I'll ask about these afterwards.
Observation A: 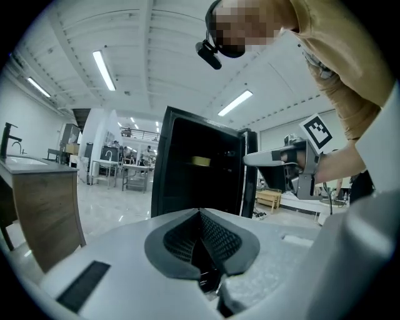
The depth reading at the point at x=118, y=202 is one hundred fifty-four centimetres.
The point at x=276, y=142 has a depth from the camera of two hundred sixty-nine centimetres.
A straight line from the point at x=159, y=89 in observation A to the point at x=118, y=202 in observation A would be three hundred six centimetres long.
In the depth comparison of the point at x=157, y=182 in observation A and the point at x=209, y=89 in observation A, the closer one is the point at x=157, y=182 in observation A.
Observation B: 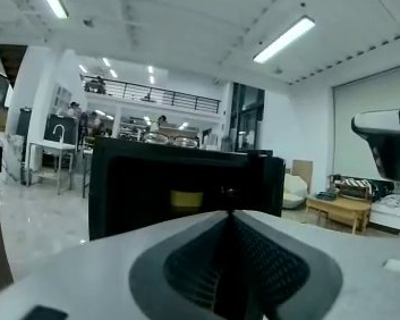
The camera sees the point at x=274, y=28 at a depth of one hundred eighty-six centimetres.
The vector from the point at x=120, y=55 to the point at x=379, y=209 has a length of five hundred forty-nine centimetres.
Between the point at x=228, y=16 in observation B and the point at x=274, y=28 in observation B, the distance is seventy-three centimetres.
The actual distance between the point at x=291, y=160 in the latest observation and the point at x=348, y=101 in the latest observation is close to one hundred ninety-six centimetres.
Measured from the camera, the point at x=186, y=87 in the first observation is two hundred fourteen centimetres away.
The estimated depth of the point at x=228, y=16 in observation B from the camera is one hundred eighty-five centimetres.
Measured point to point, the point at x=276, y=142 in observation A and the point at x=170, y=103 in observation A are three hundred eighty-nine centimetres apart.
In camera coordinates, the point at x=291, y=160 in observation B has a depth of three hundred ninety-two centimetres.
